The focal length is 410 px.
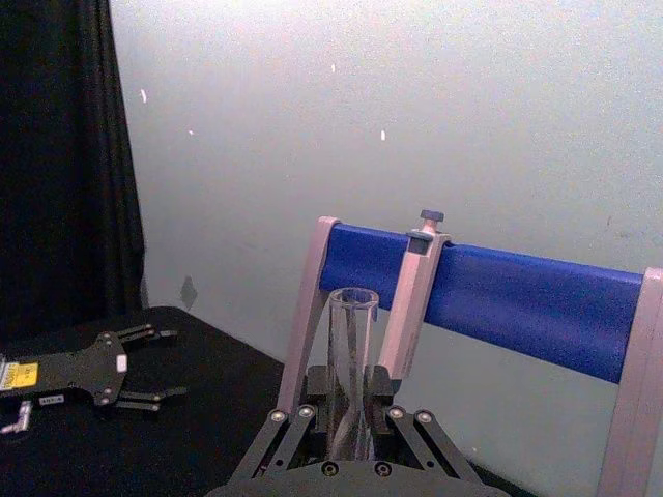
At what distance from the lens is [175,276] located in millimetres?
886

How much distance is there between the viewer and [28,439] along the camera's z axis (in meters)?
0.471

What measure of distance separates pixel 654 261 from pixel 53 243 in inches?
40.68

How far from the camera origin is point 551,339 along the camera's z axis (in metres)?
0.269

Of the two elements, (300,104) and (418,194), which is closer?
(418,194)

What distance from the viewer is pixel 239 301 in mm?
740

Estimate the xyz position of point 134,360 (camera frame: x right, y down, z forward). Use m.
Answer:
(-0.318, 0.183, 0.662)

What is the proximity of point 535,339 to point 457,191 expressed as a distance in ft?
0.641

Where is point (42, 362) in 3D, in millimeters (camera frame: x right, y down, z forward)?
(-258, 103, 364)

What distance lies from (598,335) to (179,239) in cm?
77.0

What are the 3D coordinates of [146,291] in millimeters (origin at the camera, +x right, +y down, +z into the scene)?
(-449, 105, 1000)

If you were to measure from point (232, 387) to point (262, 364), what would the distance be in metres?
0.079

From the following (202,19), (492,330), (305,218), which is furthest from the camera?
(202,19)

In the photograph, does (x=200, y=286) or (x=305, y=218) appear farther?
(x=200, y=286)

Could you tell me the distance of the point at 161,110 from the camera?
81.7 centimetres

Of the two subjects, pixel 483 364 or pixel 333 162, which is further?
pixel 333 162

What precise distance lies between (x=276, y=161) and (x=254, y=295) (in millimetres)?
238

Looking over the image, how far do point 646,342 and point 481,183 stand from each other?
21.6 centimetres

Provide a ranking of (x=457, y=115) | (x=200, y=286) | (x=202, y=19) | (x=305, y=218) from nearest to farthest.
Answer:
(x=457, y=115), (x=305, y=218), (x=202, y=19), (x=200, y=286)

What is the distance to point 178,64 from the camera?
2.469ft

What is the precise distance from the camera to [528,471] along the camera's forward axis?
16.46 inches

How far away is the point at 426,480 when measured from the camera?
99mm

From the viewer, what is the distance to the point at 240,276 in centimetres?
72.6
